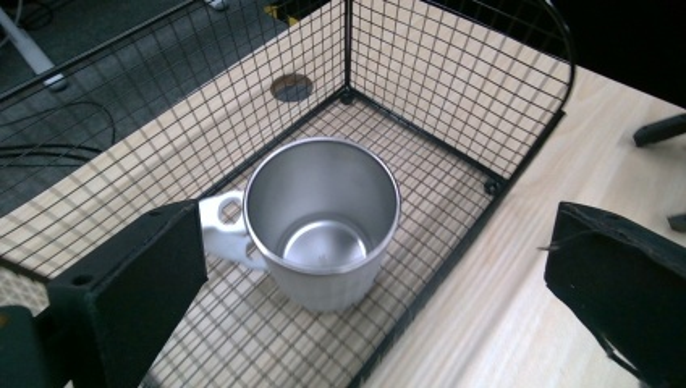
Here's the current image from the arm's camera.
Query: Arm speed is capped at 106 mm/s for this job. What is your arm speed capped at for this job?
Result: 106 mm/s
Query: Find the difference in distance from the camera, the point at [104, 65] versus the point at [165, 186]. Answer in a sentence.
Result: The point at [104, 65] is farther from the camera than the point at [165, 186] by 1.064 m.
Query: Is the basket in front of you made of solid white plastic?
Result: No, the basket is made of black wire mesh.
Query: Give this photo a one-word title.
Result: Mug
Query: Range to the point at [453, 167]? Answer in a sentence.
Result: The point at [453, 167] sits 0.344 m from the camera.
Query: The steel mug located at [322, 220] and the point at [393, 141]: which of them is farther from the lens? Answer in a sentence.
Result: When the steel mug located at [322, 220] and the point at [393, 141] are compared by camera distance, the farther is the point at [393, 141].
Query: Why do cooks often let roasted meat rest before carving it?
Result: Resting helps the meat hold on to its juices when it is cut.
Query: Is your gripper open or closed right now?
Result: My gripper is open, with a wide gap between its jaws.
